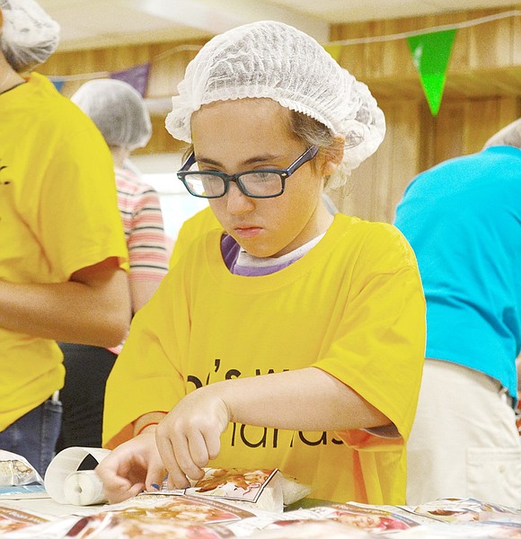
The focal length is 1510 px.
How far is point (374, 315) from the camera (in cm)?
191.9
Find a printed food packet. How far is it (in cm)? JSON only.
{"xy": [246, 488], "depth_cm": 174.3}
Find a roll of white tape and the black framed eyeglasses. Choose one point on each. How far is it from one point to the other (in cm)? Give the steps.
Roll of white tape: at (74, 478), depth ≈ 184.0 cm
Black framed eyeglasses: at (242, 180), depth ≈ 194.2 cm
Difference across the image ≈ 42.2 cm
Depth difference = 194.2 − 184.0 = 10.2 cm
Straight-line distance = √(difference across the image² + depth difference²) = √(42.2² + 10.2²) = 43.4 cm
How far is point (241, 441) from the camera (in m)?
2.013
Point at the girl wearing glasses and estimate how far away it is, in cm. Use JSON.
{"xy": [274, 291], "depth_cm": 205.6}
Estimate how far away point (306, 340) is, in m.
2.015
